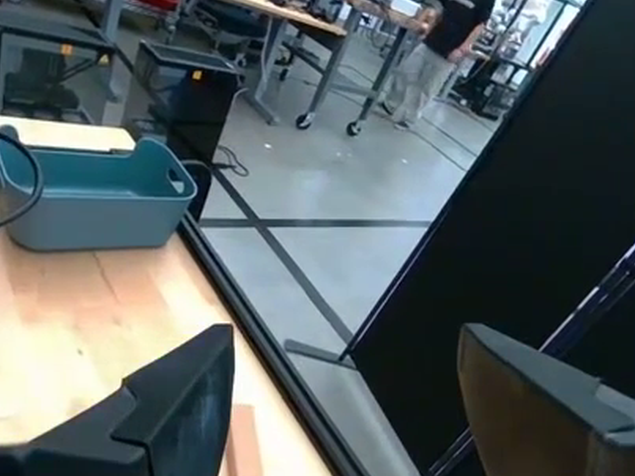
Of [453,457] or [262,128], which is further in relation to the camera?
[262,128]

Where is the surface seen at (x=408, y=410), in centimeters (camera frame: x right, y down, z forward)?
(29.0, 55.5, 163.9)

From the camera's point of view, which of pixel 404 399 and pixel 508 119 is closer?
pixel 508 119

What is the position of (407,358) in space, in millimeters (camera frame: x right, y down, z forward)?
(288, 393, 1667)

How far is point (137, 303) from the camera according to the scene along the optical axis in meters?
0.514

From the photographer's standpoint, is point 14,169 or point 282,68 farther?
point 282,68

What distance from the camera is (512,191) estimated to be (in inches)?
55.76

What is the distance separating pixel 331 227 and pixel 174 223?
7.117 ft

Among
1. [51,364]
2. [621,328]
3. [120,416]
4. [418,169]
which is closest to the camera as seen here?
[120,416]

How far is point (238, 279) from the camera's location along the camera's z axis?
2.040 meters

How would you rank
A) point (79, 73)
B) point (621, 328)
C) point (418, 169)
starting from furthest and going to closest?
point (418, 169) → point (79, 73) → point (621, 328)

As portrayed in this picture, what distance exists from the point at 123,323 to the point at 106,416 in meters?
0.451

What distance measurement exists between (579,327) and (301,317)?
1.032m

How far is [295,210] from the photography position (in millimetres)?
2745

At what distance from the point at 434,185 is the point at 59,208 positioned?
3712 millimetres

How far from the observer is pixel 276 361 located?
20.07 inches

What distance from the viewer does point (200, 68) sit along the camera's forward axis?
8.037 ft

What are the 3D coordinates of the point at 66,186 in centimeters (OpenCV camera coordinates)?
(-31.2, -6.4, 61.3)

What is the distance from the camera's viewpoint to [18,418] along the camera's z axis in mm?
362

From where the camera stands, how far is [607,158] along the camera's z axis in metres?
1.224

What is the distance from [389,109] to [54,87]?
3085 mm

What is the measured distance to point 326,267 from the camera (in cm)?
240.7

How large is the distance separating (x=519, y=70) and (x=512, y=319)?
4207 mm
